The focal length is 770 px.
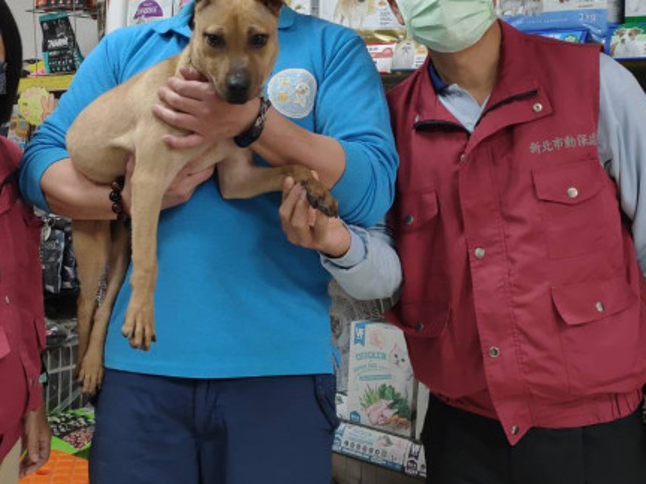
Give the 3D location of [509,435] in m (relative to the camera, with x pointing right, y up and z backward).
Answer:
(0.33, -0.35, -1.46)

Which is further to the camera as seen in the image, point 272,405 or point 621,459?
point 621,459

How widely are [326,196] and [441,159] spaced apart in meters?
0.38

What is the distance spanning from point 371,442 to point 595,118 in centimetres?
119

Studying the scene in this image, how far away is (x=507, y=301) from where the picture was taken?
1460 millimetres

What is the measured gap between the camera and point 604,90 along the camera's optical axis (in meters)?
1.51

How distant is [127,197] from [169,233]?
0.14 meters

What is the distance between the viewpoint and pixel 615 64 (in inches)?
60.7

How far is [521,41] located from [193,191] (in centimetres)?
75

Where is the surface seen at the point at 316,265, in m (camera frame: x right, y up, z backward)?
(-0.01, -0.04, -1.35)

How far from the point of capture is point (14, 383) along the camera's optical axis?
145 centimetres

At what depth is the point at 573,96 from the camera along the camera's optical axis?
150 cm

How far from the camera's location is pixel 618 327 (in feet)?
4.84

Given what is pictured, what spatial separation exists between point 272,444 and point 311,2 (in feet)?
5.08

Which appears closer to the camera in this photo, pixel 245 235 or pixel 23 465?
pixel 245 235

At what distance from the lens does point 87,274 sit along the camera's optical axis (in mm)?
1518

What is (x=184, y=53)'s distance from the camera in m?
1.33

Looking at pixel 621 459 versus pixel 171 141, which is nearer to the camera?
pixel 171 141

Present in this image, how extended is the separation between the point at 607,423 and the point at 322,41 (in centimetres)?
88

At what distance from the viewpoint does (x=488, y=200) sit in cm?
148

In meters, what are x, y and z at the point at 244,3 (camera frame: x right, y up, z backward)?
(-0.13, 0.41, -1.28)
